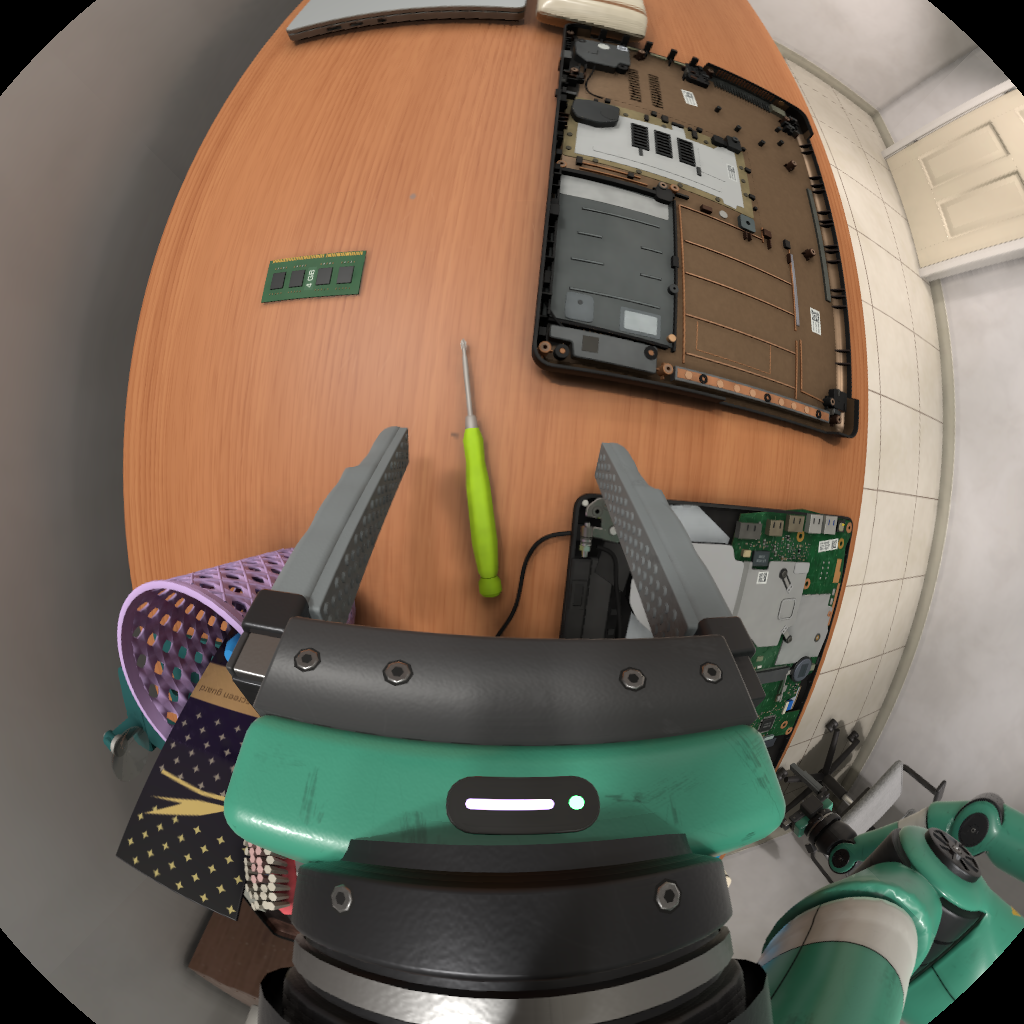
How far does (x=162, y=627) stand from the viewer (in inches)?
5.07

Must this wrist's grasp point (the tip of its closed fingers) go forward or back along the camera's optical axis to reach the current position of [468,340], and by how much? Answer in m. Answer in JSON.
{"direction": "forward", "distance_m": 0.039}

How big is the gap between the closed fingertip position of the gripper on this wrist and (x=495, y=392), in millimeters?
60

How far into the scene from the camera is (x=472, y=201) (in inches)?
7.54

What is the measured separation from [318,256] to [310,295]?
0.090 ft

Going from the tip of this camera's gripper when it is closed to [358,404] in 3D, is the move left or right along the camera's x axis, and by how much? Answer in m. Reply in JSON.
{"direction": "left", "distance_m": 0.083}

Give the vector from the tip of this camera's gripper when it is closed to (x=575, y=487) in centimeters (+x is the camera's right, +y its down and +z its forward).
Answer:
(3.9, 1.2, 5.5)

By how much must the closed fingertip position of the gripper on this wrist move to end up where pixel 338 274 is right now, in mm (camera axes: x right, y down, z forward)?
(-99, -114, 24)

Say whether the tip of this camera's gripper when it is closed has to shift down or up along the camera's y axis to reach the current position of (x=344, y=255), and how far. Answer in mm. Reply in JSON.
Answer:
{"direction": "up", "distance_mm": 128}

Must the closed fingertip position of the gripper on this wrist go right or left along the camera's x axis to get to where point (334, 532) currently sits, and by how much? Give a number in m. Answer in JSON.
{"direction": "left", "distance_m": 0.043}

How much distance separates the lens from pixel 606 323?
0.20 meters

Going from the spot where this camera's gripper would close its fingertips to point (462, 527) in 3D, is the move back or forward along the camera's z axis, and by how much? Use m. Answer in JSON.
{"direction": "forward", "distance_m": 0.054}

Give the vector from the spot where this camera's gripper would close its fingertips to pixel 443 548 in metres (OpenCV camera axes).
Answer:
(-0.035, 0.046, 0.055)

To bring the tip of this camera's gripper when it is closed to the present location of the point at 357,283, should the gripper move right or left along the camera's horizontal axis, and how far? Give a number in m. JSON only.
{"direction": "left", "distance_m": 0.087}

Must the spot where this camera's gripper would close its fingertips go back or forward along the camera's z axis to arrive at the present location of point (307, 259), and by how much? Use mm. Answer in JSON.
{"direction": "forward", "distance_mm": 21}

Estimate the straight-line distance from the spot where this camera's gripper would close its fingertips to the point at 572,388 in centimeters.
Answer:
7.4

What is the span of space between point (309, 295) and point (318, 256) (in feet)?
0.09

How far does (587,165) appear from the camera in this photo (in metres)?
0.19

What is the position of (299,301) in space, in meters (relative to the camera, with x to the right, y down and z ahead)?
(-0.129, -0.127, 0.193)

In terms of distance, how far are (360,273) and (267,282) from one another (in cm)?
6.5
